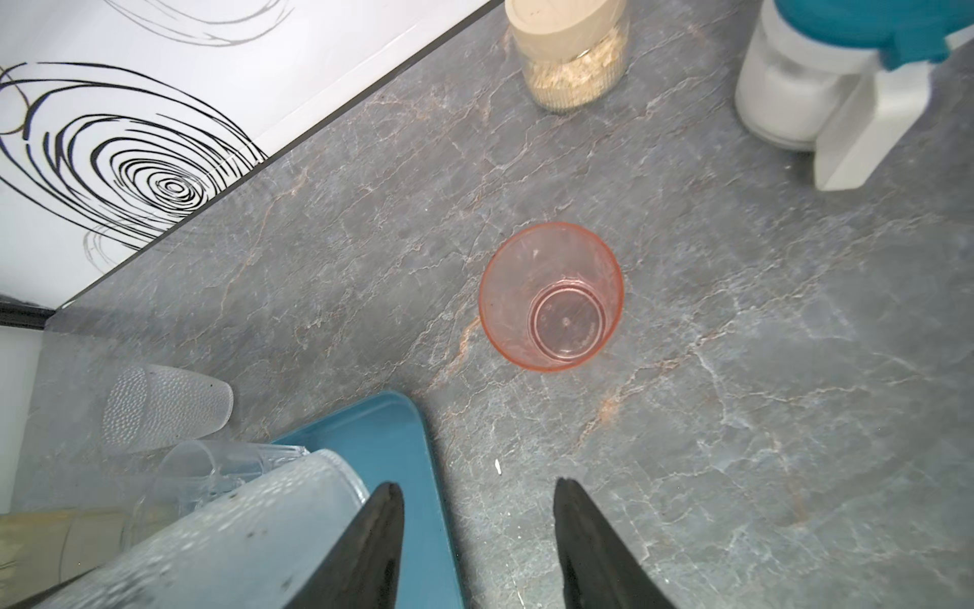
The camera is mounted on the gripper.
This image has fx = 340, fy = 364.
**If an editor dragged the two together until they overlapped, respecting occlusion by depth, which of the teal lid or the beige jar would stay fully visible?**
The teal lid.

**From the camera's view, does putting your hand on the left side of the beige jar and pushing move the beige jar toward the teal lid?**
Yes.

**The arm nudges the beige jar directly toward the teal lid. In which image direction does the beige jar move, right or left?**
Right.

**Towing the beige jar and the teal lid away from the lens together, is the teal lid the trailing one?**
Yes.

